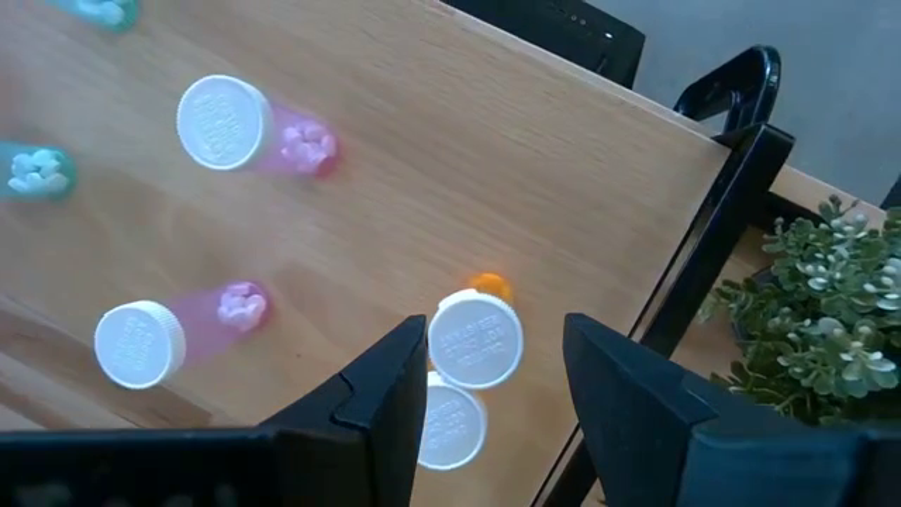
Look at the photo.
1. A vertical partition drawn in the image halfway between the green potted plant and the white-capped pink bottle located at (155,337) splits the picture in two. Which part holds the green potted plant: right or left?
right
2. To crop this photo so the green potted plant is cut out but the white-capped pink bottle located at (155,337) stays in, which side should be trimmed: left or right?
right
